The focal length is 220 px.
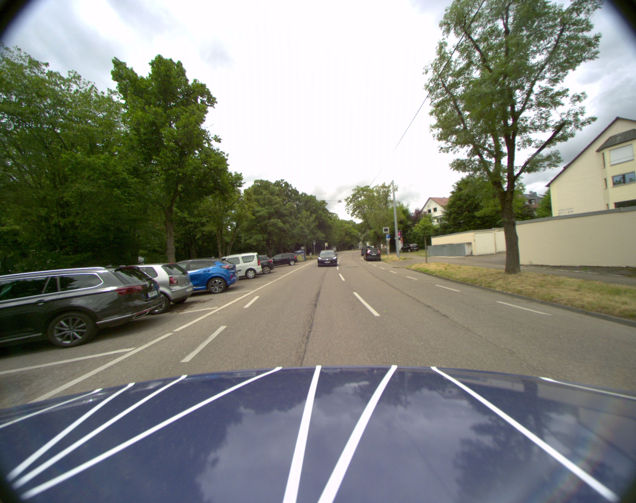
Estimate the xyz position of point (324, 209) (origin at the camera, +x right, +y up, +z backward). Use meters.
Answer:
(1.93, 11.88, -63.67)

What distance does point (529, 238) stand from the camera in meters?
12.2

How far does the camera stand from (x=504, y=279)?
324 inches

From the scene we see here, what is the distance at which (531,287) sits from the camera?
7072 millimetres

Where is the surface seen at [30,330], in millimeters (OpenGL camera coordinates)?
(-4998, -1364, -3905)

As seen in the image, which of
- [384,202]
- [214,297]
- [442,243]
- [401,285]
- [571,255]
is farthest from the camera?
[384,202]

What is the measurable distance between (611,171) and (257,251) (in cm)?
5088

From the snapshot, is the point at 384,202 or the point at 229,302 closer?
the point at 229,302

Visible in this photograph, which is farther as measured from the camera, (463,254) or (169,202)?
(463,254)

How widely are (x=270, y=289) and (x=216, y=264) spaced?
2476 mm

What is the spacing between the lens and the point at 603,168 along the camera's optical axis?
2352 cm

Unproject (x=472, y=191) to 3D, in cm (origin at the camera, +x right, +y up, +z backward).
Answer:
(601, 233, -871)

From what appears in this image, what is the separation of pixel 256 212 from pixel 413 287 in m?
25.2

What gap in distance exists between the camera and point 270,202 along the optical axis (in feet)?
99.5

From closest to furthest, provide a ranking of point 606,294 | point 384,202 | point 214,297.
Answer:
point 606,294 → point 214,297 → point 384,202

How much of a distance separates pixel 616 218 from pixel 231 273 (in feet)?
53.0

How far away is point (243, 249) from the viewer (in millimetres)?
48555

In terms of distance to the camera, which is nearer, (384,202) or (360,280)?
(360,280)

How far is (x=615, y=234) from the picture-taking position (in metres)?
9.25

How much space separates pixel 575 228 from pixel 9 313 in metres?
18.7

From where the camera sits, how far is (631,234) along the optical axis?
8879 millimetres

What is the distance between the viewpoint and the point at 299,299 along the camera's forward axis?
782cm

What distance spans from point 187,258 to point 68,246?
26.2 m
